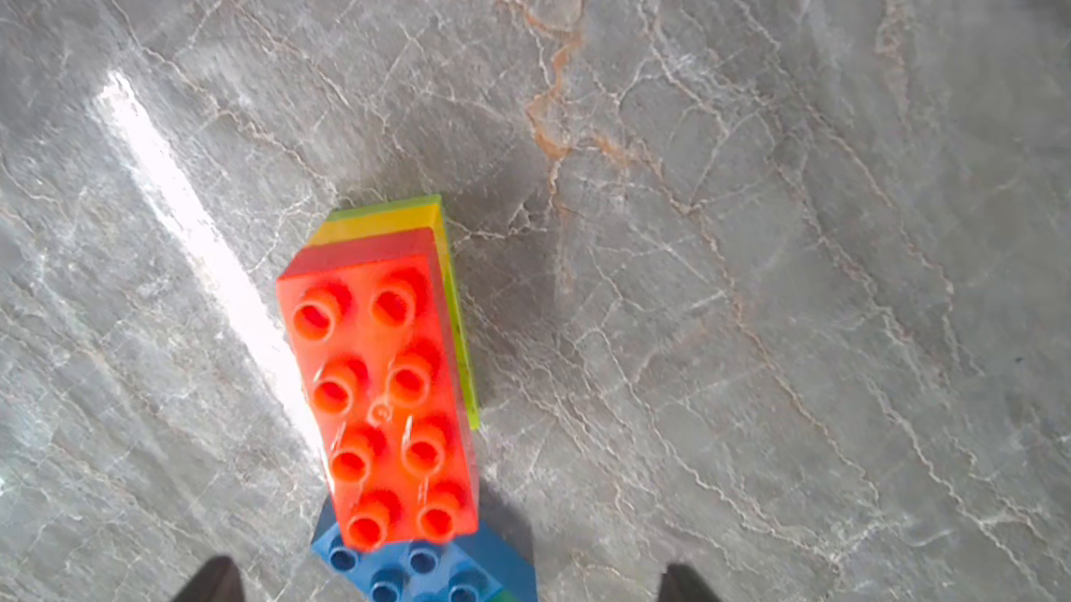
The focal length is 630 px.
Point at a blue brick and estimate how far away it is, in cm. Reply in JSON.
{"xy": [429, 583], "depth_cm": 18.4}
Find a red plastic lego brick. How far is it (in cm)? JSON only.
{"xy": [366, 318], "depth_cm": 13.1}
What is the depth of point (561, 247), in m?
0.174
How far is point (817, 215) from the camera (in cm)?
16.8
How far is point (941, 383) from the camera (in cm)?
18.0
